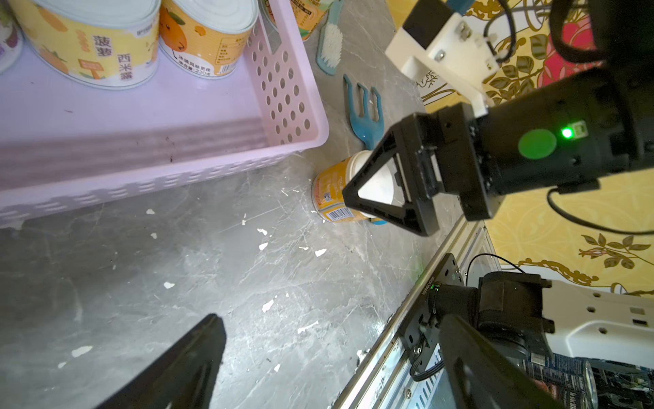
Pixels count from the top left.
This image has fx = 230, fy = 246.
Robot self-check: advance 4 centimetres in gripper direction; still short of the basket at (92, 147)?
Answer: yes
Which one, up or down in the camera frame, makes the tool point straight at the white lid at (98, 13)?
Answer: up
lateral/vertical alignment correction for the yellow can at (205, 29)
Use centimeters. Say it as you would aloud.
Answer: left by ten centimetres, up by twelve centimetres
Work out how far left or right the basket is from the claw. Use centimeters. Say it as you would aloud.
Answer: left by seventeen centimetres
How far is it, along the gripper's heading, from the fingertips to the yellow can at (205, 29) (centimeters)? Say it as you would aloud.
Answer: fifteen centimetres
